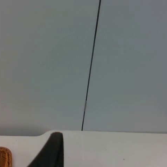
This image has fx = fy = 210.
Q1. In this picture, how far from the camera is the grey partition wall at (32, 62) (inches)?
A1. Close to 22.6 inches.

Q2. In this picture, how far from the camera is the point at (63, 21) (inches)?
A2. Close to 20.2 inches.

Q3. In this picture, how far from the camera is the point at (80, 99) (inches)?
A3. Close to 26.3 inches.

Q4. In this picture, how far from the camera is the point at (136, 32) (inches)?
A4. Close to 21.4 inches.

